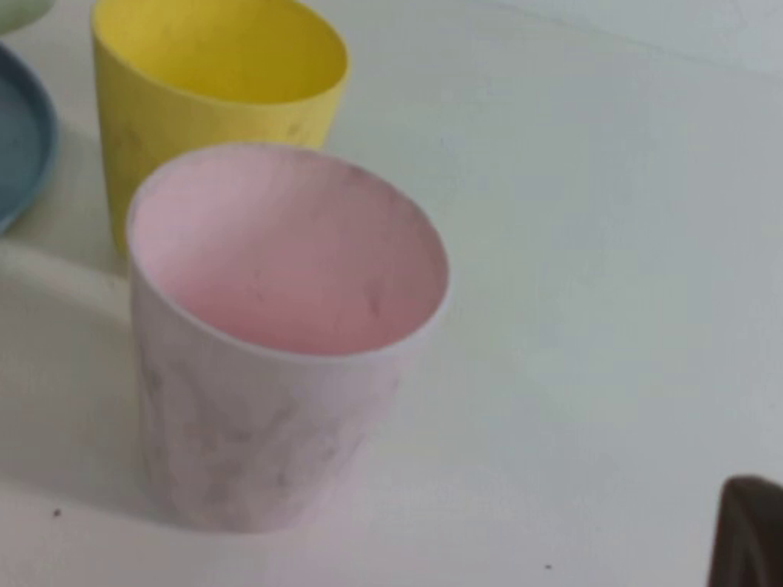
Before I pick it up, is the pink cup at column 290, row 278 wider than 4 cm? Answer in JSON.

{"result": true}

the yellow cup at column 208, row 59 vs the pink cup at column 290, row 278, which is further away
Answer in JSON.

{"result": "yellow cup"}

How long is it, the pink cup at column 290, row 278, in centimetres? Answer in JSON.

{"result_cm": 9.8}

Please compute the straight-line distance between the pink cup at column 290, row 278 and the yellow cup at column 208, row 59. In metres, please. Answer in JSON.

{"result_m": 0.095}

